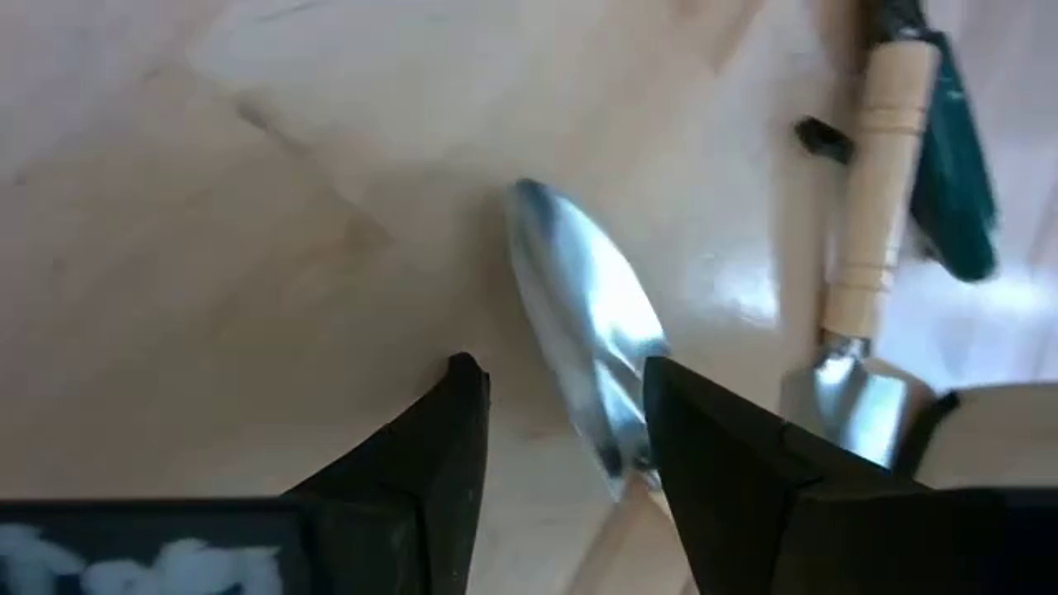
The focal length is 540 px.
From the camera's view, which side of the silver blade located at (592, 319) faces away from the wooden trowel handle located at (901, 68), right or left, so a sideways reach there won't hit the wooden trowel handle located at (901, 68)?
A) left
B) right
A
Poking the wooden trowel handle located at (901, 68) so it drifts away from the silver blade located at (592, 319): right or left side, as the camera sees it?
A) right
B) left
B
